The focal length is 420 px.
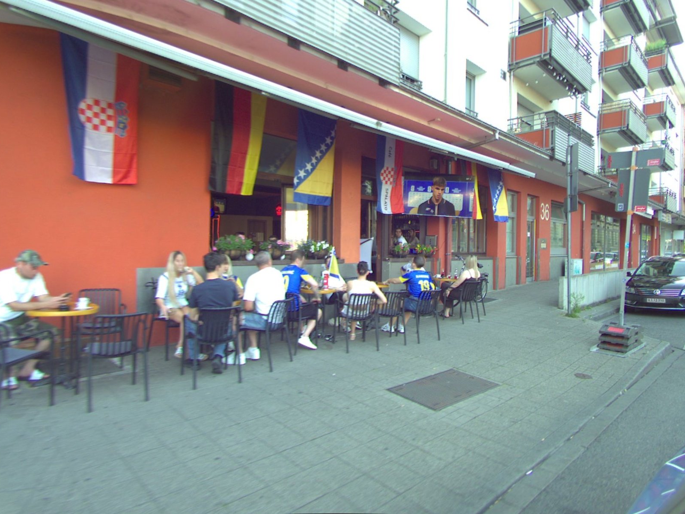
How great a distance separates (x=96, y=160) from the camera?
16.7 ft

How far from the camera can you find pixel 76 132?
194 inches

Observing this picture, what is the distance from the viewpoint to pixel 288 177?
7.49 m

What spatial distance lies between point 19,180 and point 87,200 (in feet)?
2.35

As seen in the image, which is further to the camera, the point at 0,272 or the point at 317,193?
the point at 317,193

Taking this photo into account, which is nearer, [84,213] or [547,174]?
[84,213]

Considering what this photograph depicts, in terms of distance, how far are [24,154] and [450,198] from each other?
804cm

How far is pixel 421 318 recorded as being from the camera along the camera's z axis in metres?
7.16

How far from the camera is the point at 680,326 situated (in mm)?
8827

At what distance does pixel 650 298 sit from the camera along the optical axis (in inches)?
425

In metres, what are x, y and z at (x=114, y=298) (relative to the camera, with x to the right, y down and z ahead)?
(-2.89, 0.50, 5.36)

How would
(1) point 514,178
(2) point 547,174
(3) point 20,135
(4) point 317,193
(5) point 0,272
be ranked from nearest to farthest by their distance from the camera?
(5) point 0,272 → (3) point 20,135 → (4) point 317,193 → (1) point 514,178 → (2) point 547,174

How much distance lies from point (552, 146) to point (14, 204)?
1237 centimetres

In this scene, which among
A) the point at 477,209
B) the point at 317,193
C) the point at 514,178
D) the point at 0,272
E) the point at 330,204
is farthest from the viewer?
the point at 514,178

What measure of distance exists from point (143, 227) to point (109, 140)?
3.65 ft

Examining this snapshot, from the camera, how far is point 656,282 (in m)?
10.7

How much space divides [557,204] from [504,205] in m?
6.94

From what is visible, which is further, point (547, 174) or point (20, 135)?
point (547, 174)

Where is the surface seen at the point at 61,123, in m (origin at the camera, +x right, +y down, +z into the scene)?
(-3.37, -1.55, 5.04)

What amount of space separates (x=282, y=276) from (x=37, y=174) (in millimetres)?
3102

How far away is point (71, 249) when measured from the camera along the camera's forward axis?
5132mm

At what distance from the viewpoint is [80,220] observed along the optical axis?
514 centimetres

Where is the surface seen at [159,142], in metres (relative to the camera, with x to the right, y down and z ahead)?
(-2.47, -1.48, 5.69)
